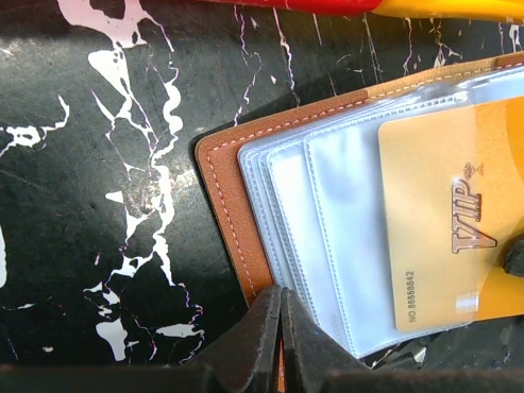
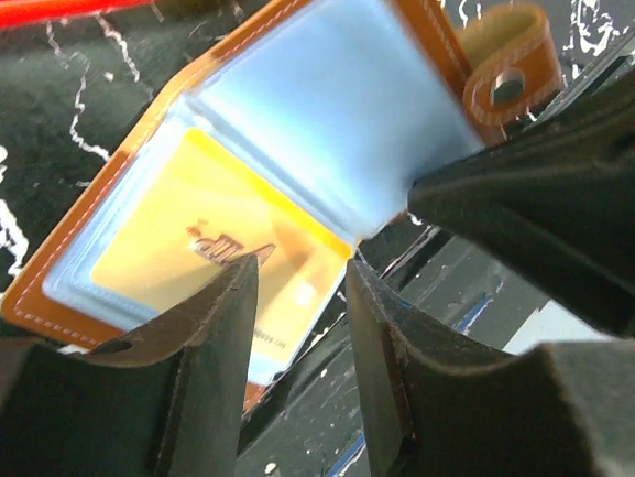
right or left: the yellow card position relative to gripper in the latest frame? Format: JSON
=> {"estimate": "left"}
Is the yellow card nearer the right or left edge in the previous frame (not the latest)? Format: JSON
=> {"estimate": "right"}
